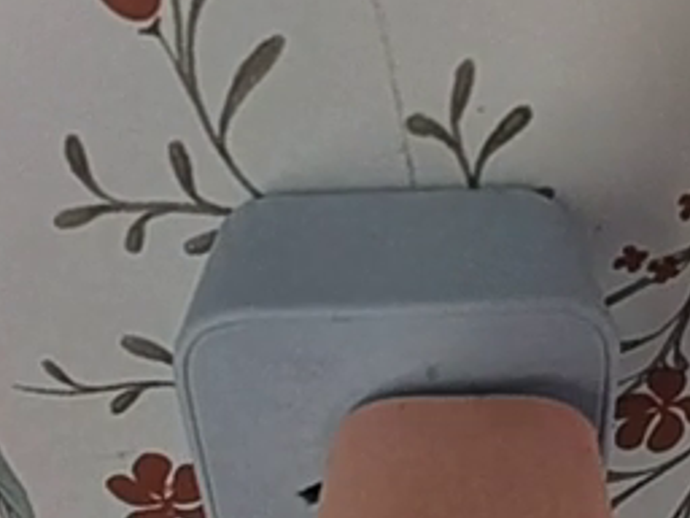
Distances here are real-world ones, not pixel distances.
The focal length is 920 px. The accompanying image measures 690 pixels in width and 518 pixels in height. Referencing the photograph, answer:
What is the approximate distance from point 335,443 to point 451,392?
12mm

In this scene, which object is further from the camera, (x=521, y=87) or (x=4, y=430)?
(x=4, y=430)

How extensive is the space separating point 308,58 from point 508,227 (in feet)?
0.09

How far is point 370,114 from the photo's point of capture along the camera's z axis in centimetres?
10.3

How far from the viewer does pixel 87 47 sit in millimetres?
100

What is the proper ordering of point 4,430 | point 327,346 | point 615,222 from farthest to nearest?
point 4,430 > point 615,222 > point 327,346

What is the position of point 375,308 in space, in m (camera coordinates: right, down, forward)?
(0.003, 0.005, 0.086)

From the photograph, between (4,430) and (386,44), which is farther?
(4,430)

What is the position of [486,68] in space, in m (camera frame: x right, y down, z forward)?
(0.016, -0.021, 0.099)

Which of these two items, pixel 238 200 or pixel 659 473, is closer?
pixel 238 200

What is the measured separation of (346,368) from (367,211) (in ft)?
0.07

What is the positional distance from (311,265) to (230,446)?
2.1 cm

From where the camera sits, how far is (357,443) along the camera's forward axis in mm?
86

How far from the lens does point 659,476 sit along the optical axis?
132 mm

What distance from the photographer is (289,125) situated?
10.4cm

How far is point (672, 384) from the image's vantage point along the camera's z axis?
4.82 inches

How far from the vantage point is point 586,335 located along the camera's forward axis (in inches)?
3.38

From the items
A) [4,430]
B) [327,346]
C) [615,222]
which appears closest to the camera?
[327,346]

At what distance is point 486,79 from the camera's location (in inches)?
3.94

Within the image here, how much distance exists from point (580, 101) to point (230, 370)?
49 millimetres

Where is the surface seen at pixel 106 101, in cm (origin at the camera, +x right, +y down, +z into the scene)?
(-2.8, -1.8, 10.3)

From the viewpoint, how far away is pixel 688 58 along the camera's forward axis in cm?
9.8
